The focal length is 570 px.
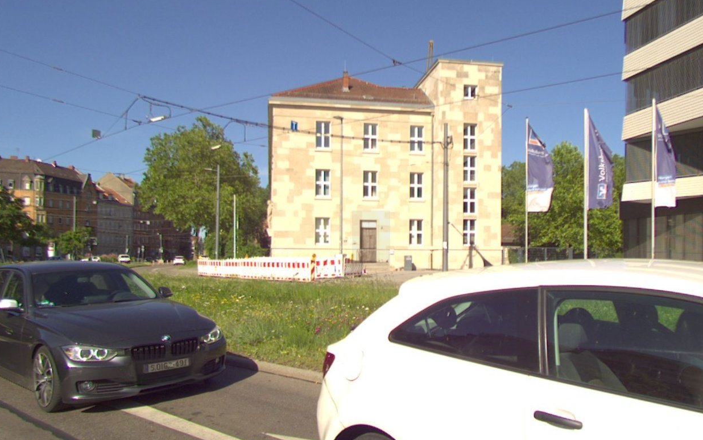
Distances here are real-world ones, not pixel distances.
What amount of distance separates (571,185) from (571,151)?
434cm

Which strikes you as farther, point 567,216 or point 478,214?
point 567,216

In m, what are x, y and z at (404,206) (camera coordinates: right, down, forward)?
(4.01, -1.01, 43.21)

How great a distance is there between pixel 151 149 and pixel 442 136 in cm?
4140

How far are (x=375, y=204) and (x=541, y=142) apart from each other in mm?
19241

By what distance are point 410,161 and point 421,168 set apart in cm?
97

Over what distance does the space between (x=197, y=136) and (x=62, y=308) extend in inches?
2446

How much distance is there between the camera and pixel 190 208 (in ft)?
202

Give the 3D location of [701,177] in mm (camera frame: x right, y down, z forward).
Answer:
(19402, -2308, 31099)

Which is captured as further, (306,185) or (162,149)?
(162,149)

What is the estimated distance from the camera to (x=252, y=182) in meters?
69.4

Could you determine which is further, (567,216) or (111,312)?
(567,216)

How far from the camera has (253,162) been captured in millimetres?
70371

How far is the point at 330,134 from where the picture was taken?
42715 mm

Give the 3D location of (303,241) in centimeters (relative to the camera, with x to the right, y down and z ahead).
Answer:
(-353, 158, 4189)

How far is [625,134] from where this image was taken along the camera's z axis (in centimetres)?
3464

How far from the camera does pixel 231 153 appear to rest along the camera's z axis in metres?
66.9

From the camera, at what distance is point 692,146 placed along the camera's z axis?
31638 mm

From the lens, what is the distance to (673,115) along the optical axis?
30.9 meters

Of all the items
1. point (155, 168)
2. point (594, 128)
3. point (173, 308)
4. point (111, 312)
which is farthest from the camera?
point (155, 168)

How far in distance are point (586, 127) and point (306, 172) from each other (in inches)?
912

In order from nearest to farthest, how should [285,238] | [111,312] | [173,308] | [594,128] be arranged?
1. [111,312]
2. [173,308]
3. [594,128]
4. [285,238]

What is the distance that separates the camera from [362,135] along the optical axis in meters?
43.1
